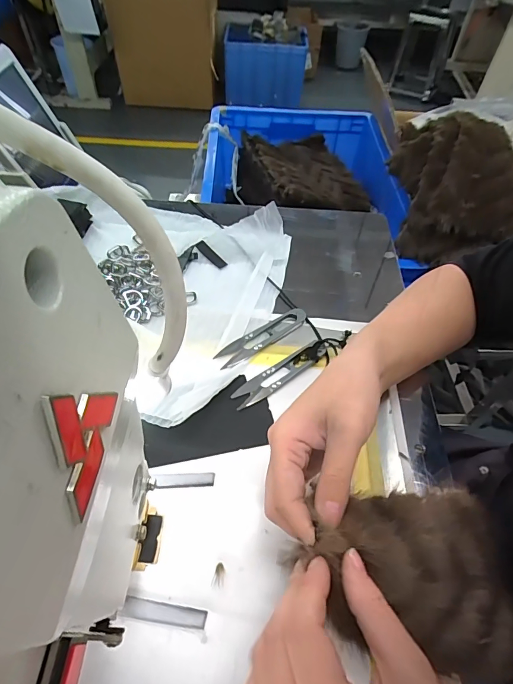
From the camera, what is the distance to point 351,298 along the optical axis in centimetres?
43.0

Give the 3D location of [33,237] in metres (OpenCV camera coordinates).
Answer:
(-0.051, -0.024, 0.090)

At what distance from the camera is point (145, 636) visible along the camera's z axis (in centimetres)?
24.3

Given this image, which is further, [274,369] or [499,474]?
[499,474]

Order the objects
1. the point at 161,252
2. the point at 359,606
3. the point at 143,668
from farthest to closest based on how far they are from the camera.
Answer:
the point at 143,668, the point at 359,606, the point at 161,252

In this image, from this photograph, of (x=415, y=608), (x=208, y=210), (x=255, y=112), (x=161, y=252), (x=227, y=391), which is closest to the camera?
(x=161, y=252)

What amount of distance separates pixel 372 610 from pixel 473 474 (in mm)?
314

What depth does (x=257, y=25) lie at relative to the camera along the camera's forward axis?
228.4 centimetres

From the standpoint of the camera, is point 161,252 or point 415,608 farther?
point 415,608

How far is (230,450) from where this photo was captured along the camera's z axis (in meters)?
0.319

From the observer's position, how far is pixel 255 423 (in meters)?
0.333

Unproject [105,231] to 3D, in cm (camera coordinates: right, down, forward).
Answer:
(-17.9, -13.1, 46.5)

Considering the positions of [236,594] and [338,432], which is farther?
[236,594]

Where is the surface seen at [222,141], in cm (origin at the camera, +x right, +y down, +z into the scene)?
(-7.0, -41.8, 81.4)

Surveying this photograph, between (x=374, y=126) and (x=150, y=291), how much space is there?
725 millimetres

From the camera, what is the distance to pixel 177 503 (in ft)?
0.955

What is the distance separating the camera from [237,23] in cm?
231.4

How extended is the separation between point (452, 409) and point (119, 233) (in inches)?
39.79

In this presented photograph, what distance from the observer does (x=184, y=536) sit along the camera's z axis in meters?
0.279

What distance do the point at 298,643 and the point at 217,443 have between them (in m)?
0.168

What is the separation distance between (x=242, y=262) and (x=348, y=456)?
28.0cm

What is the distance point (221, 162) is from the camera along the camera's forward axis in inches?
33.48

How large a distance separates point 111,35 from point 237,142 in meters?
2.048
